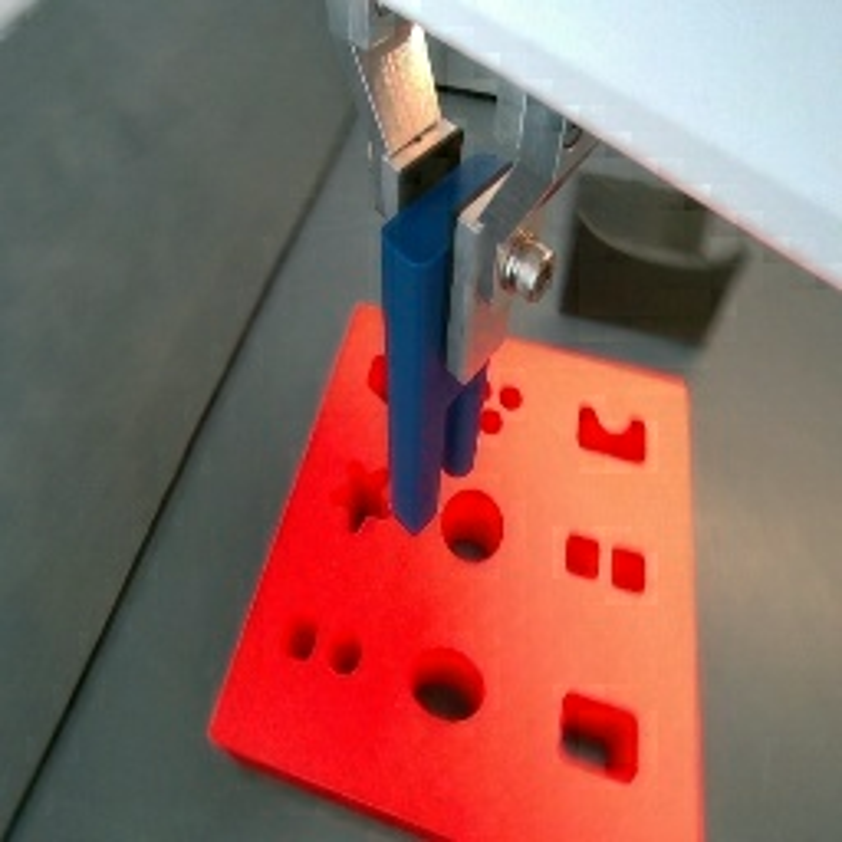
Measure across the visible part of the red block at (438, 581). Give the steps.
Physical span: about 22.7 cm
Edges: (275, 545), (695, 639)
Span in the image = sqrt((695 - 275)^2 + (639 - 545)^2) = 430 px
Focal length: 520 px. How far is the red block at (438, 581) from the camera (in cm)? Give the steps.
Depth = focal length * physical span / span in the image = 520 * 22.7 / 430 = 27.5 cm
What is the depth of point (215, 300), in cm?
40.5
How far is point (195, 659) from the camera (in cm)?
31.3
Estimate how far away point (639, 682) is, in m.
0.254
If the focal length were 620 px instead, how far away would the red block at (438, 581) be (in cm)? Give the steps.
Depth = focal length * physical span / span in the image = 620 * 22.7 / 430 = 32.7 cm
